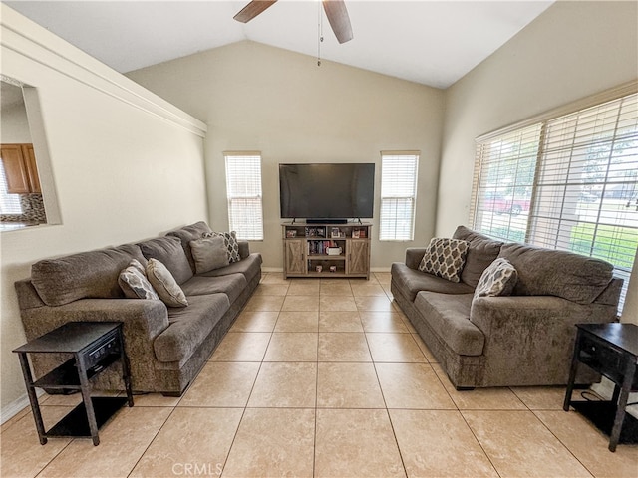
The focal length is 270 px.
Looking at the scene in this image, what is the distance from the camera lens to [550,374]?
189 centimetres

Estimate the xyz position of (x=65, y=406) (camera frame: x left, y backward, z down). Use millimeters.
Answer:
(1690, -1788, 1119)

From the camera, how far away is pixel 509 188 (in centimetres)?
293

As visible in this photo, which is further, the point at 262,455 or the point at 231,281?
the point at 231,281

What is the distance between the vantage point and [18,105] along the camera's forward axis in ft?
10.6

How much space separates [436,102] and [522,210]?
243 centimetres

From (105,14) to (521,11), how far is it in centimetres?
397

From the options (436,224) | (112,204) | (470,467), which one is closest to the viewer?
(470,467)

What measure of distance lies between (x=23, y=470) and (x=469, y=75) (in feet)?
17.3

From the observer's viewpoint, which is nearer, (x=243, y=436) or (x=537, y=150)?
(x=243, y=436)

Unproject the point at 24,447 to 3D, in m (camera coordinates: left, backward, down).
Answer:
(1.64, -1.49, 1.16)

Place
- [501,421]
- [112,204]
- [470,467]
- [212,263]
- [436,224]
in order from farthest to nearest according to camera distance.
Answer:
[436,224]
[212,263]
[112,204]
[501,421]
[470,467]

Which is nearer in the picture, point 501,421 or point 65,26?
point 501,421

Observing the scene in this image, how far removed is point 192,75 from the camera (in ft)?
13.7

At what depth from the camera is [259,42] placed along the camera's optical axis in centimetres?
408

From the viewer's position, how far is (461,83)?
374 cm

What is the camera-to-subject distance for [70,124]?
210 cm

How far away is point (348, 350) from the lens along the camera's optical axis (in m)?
2.43

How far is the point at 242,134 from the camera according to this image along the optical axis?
172 inches

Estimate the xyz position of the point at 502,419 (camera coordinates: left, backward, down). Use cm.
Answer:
(-115, -168, 113)

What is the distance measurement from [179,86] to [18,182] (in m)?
2.52

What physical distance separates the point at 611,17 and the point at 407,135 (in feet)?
8.55

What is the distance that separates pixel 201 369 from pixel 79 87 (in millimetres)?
2486
